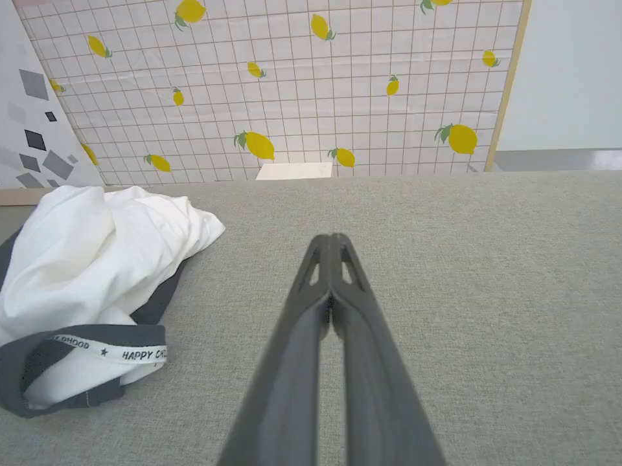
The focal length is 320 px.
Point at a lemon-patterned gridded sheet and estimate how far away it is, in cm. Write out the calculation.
Position in the image: (211, 88)
Opposite edges: (57, 92), (503, 92)
Size in pixels = 503 - 57 = 446 px
True size ≈ 125.0 cm
Depth = focal length · true size / size in pixels = 320 · 125.0 / 446 = 89.7 cm
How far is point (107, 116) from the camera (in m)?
0.955
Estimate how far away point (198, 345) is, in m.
0.253
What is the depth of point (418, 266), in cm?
29.7
